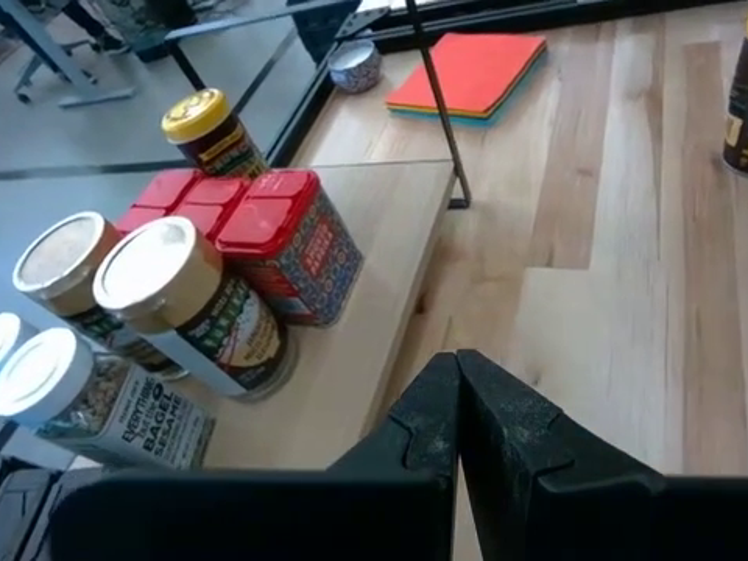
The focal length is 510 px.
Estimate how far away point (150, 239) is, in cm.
25.7
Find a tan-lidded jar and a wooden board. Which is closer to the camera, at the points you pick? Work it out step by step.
Tan-lidded jar: pixel (167, 285), depth: about 23.2 cm
Wooden board: pixel (292, 430), depth: about 29.3 cm
Comparison: 23.2 < 29.3
Closer to the camera: tan-lidded jar
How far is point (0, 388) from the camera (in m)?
0.229
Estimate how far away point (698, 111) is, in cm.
40.5
